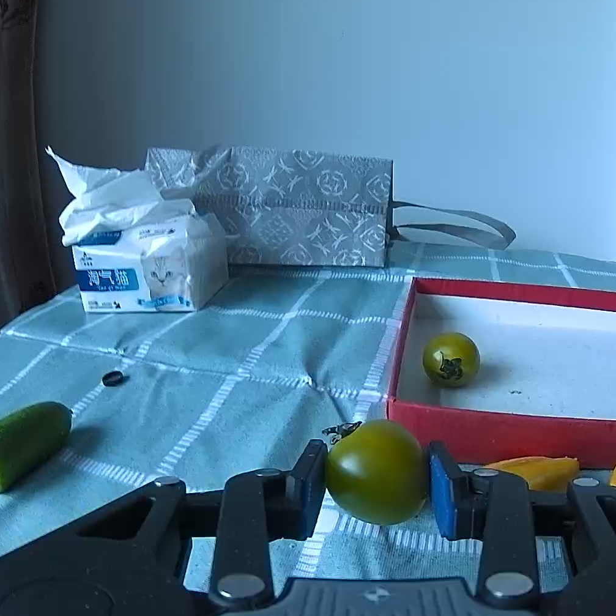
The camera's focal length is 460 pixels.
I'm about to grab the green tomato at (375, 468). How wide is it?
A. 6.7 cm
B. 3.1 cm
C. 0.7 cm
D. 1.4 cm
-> B
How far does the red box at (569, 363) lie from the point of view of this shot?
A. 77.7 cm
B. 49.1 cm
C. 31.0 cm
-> C
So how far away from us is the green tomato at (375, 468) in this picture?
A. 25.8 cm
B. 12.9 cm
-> B
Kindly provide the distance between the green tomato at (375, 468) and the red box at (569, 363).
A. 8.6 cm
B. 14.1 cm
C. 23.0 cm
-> C
